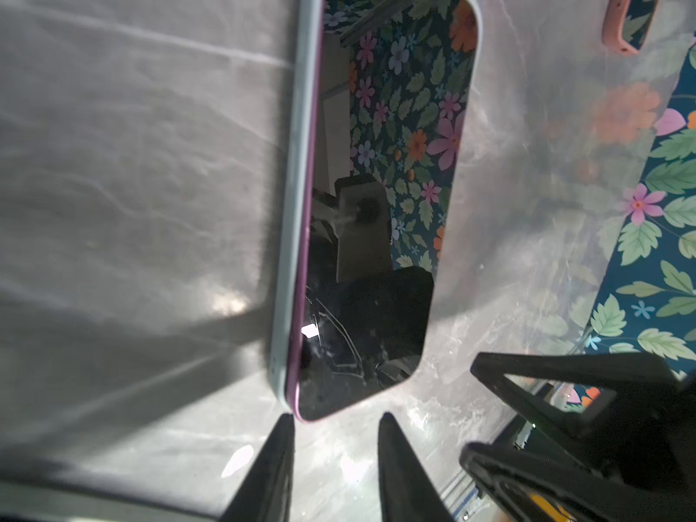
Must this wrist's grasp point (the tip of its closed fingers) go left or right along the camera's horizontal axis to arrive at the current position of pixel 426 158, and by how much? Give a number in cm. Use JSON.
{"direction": "right", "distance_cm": 4.0}

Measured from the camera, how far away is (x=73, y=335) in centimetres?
6.9

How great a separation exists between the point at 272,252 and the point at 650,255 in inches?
27.16

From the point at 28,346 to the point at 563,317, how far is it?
0.515m

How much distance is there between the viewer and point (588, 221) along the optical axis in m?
0.347

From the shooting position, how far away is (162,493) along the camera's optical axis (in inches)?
3.82

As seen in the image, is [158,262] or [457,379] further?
[457,379]

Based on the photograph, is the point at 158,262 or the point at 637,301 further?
the point at 637,301

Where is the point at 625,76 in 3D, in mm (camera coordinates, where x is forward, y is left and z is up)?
(280, -257, 159)

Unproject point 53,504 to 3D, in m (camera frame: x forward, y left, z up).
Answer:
(0.077, 0.081, -0.063)

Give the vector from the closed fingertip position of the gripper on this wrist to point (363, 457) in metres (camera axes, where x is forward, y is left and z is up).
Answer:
(0.084, -0.013, -0.061)

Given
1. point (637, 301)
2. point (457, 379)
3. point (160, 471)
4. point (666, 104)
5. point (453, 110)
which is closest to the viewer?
point (160, 471)

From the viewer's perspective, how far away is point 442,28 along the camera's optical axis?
0.118 m

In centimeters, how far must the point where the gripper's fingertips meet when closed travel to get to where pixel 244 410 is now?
3.9

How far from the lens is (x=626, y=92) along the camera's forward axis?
0.963 ft

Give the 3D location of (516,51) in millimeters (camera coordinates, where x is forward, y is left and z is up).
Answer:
(155, -88, 102)

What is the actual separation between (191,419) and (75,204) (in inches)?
2.78

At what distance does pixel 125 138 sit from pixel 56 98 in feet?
0.040

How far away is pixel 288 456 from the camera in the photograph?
7.9cm

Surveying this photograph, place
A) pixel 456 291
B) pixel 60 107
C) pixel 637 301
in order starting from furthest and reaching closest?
pixel 637 301, pixel 456 291, pixel 60 107

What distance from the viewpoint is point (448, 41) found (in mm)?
121

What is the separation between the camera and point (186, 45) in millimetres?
68

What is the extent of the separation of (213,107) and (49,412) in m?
0.084

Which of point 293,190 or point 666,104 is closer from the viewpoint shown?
point 293,190

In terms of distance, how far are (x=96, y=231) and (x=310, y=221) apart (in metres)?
0.058

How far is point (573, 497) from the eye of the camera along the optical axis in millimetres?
104

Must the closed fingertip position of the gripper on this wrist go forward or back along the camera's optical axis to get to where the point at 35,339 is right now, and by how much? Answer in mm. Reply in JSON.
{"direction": "back", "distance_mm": 29}
